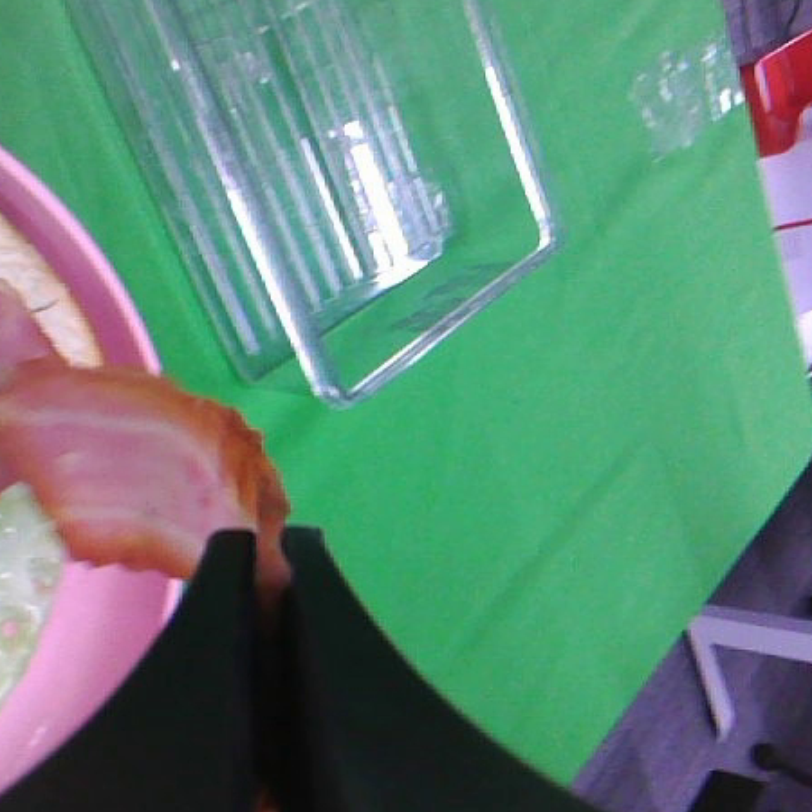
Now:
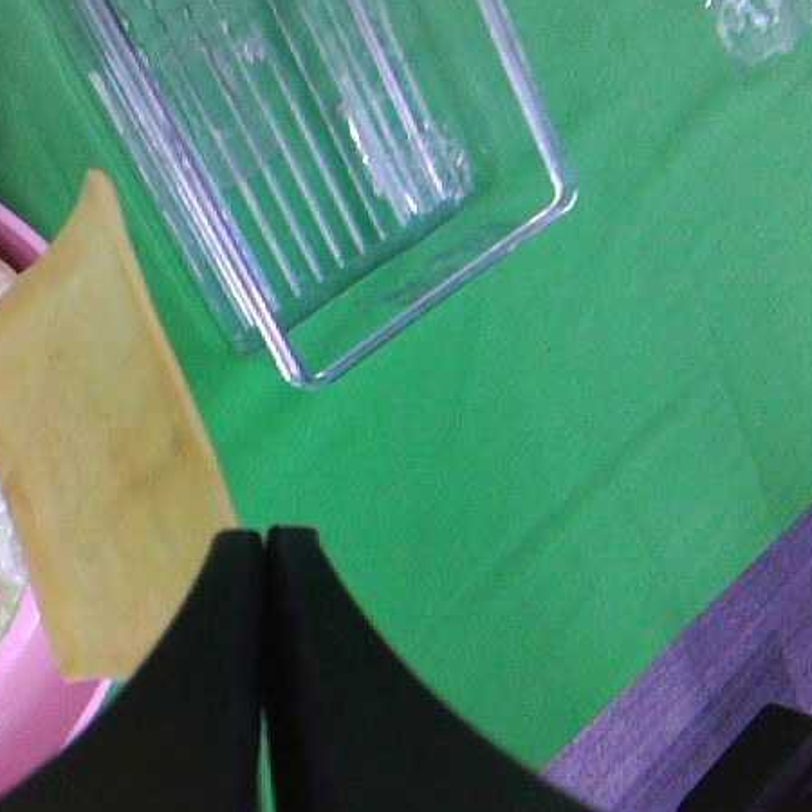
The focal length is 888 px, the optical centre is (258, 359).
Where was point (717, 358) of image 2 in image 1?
[651, 419]
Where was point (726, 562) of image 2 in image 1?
[668, 622]
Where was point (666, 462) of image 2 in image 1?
[616, 519]
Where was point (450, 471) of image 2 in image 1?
[436, 518]
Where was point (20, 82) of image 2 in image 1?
[40, 70]
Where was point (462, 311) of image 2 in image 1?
[444, 354]
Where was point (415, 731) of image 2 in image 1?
on the gripper
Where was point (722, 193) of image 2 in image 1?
[647, 265]
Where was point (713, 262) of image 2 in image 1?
[643, 328]
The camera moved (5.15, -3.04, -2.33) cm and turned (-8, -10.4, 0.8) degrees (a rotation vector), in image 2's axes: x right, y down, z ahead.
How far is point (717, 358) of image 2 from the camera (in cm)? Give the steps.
In image 1: (651, 419)
Lens distortion: small
Without the rotation = (651, 419) rotated by (8, 10.4, -0.8) degrees = (864, 287)
Shift in x = 864 - 717 = 147 px
Pixels from centre = 864 - 258 = 606 px
Depth = (focal length × move right - pixels from centre × move ahead) / shift = (888 × 5.15 - 606 × (-2.33)) / 147 = (4573.2 - (-1411.98)) / 147 = 5985.18 / 147 = 40.7 cm
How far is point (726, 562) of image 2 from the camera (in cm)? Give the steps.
In image 1: (668, 622)
Lens distortion: small
Without the rotation = (668, 622) rotated by (8, 10.4, -0.8) degrees = (869, 505)
Shift in x = 869 - 726 = 143 px
Pixels from centre = 869 - 258 = 611 px
Depth = (focal length × move right - pixels from centre × move ahead) / shift = (888 × 5.15 - 611 × (-2.33)) / 143 = (4573.2 - (-1423.63)) / 143 = 5996.83 / 143 = 41.9 cm
